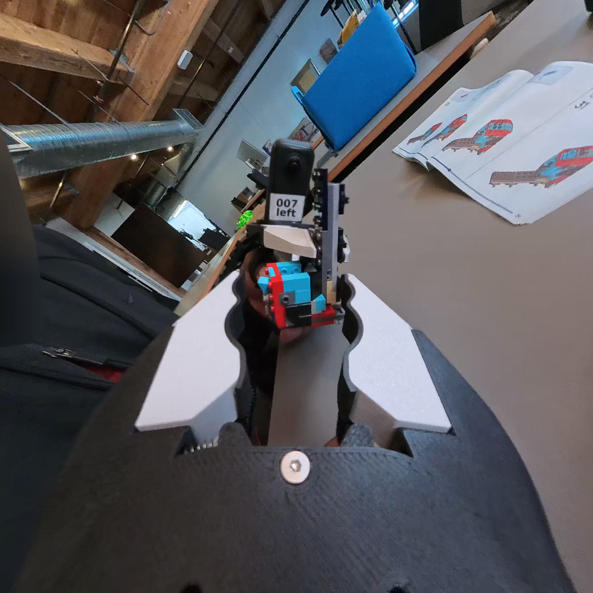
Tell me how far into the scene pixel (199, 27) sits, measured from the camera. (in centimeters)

351.0 centimeters

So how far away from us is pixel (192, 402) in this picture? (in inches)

2.6 inches

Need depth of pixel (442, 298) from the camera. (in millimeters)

195 millimeters

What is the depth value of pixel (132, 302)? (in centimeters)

32.6 centimeters

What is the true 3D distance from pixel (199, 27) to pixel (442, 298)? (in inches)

206.9 inches

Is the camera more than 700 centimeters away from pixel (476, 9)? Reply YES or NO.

NO

